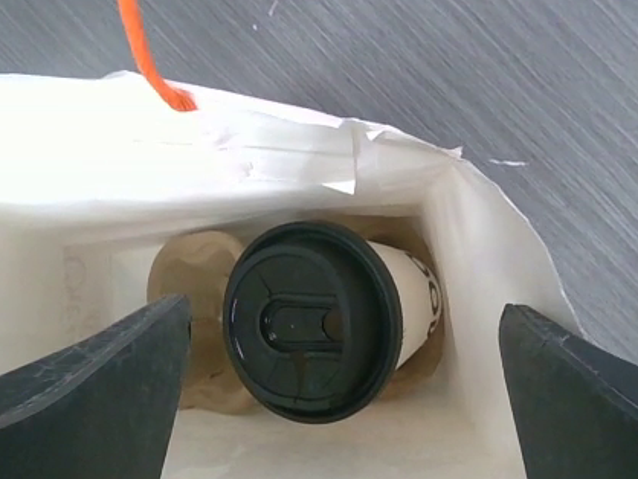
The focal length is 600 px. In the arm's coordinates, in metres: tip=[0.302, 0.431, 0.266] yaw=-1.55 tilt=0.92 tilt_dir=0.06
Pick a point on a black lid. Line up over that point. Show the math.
Black lid: pixel (312, 316)
Where the gripper would land: (357, 302)
Error right in the picture ~ -0.020 m
Error up in the picture ~ -0.007 m
Picture right, in the arm's axes = (cos(yaw), sin(yaw)) = (cos(-1.55), sin(-1.55)) = (0.021, -1.000)
Picture up, in the arm's axes = (-sin(yaw), cos(yaw)) = (1.000, 0.021)
Move = error right * picture right + error up * picture up = -0.020 * (0.021, -1.000) + (-0.007) * (1.000, 0.021) = (-0.007, 0.020) m
New position = tip + move = (0.302, 0.431) + (-0.007, 0.020) = (0.295, 0.451) m
Distance to move = sqrt((-0.007)**2 + 0.020**2) = 0.021 m
Lined up to begin with (within 0.02 m)? 0.021 >= 0.02, so no
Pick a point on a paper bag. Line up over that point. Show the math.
Paper bag: pixel (17, 241)
Where the gripper would land: (357, 302)
Error right in the picture ~ -0.165 m
Error up in the picture ~ 0.025 m
Picture right, in the arm's axes = (cos(yaw), sin(yaw)) = (cos(-1.55), sin(-1.55)) = (0.021, -1.000)
Picture up, in the arm's axes = (-sin(yaw), cos(yaw)) = (1.000, 0.021)
Move = error right * picture right + error up * picture up = -0.165 * (0.021, -1.000) + 0.025 * (1.000, 0.021) = (0.022, 0.166) m
New position = tip + move = (0.302, 0.431) + (0.022, 0.166) = (0.324, 0.597) m
Distance to move = sqrt(0.022**2 + 0.166**2) = 0.167 m
Lined up to begin with (within 0.02 m)? 0.167 >= 0.02, so no
